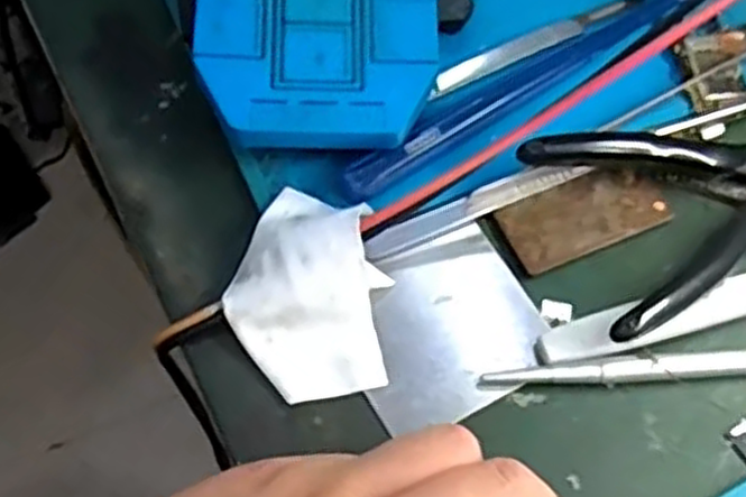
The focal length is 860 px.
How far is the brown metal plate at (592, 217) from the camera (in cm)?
30.9
